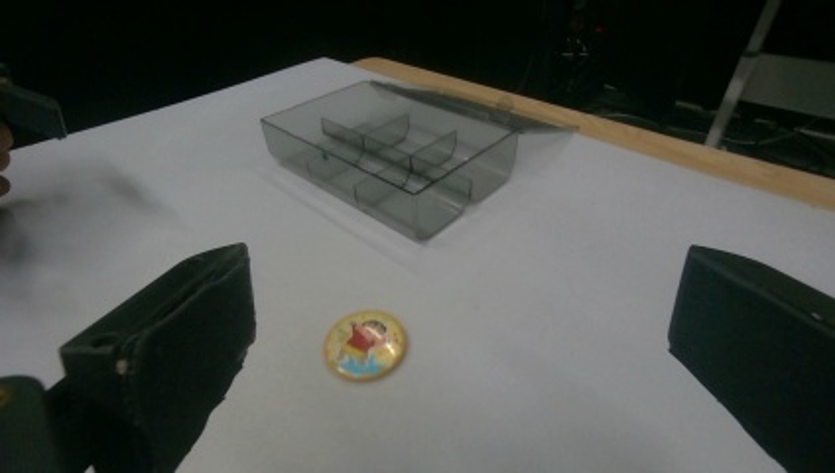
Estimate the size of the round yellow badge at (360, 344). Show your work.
Actual span ≈ 4.3 cm
Edges: (325, 344), (404, 344)
Span in pixels = 404 − 325 = 79 px
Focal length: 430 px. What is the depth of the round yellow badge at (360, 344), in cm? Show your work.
Distance from the camera = focal length × actual span ÷ span in pixels = 430 × 4.3 ÷ 79 = 23.4 cm
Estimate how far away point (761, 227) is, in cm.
30.3
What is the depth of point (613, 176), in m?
0.36
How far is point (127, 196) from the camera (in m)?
0.36
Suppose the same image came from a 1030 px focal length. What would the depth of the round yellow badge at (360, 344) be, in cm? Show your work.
Distance from the camera = focal length × actual span ÷ span in pixels = 1030 × 4.3 ÷ 79 = 56.1 cm
